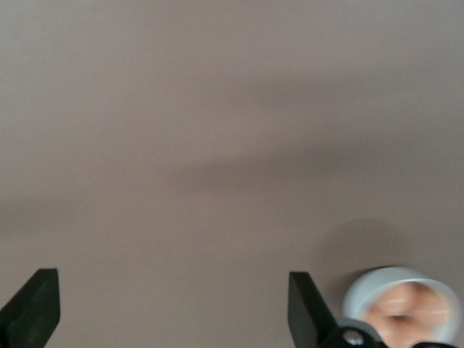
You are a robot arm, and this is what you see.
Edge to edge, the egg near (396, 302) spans 3.3 centimetres.
